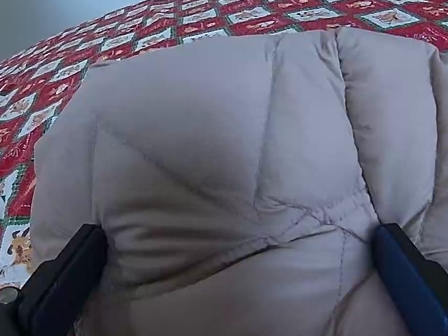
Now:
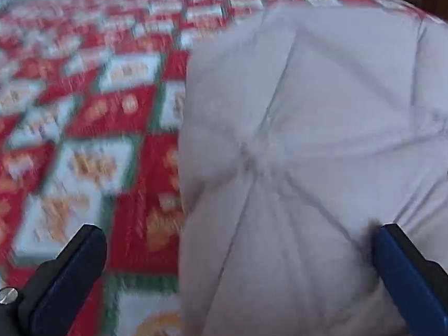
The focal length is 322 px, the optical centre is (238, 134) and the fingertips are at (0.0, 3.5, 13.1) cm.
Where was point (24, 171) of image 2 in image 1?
out of view
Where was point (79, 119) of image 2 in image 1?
[20, 193]
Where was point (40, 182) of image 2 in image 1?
out of view
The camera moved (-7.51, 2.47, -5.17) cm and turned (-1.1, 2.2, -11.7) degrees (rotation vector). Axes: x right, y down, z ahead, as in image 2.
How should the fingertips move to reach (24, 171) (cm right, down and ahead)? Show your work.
Same point in image 1: out of view, so can't triangulate
Depth by eye ≈ 25.9 cm
Right of the camera ≈ -20.7 cm
Down from the camera ≈ 3.6 cm
From the fingertips = (right, down, depth) - fingertips = (-20.7, 3.6, 25.9) - (0.0, 3.5, 13.1) = (-20.7, 0.1, 12.8) cm
Would the fingertips close on that exact spot? no
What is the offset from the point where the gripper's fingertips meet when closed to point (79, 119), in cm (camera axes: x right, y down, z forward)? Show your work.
Same point in image 1: (20, 193)
Lens distortion: too large to triangulate
Depth by eye ≈ 32.7 cm
Right of the camera ≈ -17.6 cm
Down from the camera ≈ -1.7 cm
From the fingertips = (right, down, depth) - fingertips = (-17.6, -1.7, 32.7) - (0.0, 3.5, 13.1) = (-17.6, -5.2, 19.6) cm
Would the fingertips close on that exact spot? no
